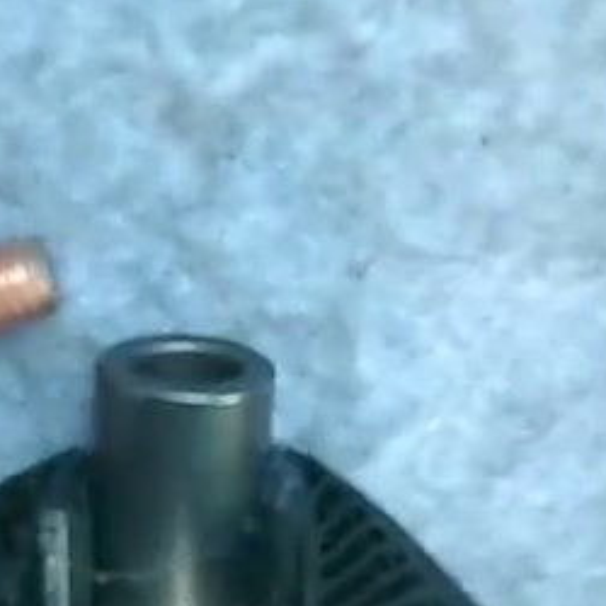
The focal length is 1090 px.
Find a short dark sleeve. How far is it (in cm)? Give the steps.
Location: (178, 403)
Edges: (88, 512), (252, 528)
Size in pixels = √((252 − 88)² + (528 − 512)²) = 165 px
Real size ≈ 1.6 cm
Distance from the camera = focal length × real size ÷ size in pixels = 1090 × 1.6 ÷ 165 = 10.6 cm
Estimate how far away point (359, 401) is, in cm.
11.7
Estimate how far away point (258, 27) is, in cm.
10.5
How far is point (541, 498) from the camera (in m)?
0.121
